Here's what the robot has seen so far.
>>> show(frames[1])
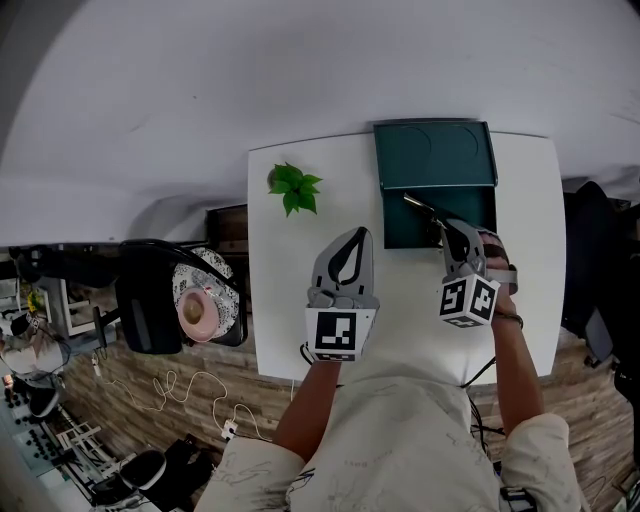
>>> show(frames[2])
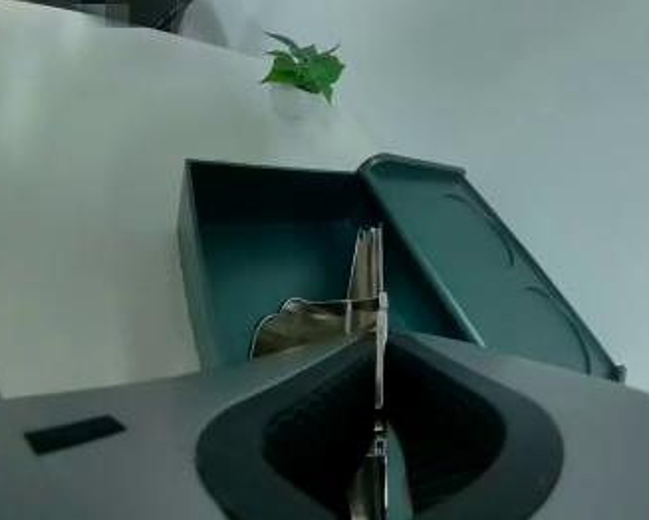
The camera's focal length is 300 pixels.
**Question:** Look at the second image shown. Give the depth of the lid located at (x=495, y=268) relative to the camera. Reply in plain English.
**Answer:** The camera is 20.9 cm from the lid located at (x=495, y=268).

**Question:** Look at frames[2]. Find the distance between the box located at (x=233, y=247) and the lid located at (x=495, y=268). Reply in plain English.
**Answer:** Straight line: 19.2 cm.

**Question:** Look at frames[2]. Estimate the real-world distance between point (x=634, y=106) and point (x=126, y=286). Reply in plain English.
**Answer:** roughly 39.7 cm

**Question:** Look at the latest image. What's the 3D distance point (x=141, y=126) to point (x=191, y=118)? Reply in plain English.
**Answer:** approx 5.1 cm

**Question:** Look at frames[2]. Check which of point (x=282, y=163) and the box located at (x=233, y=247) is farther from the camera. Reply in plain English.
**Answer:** Point (x=282, y=163) is more distant.

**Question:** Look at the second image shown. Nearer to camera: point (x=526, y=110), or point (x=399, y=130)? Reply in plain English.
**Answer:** Point (x=526, y=110), I think.

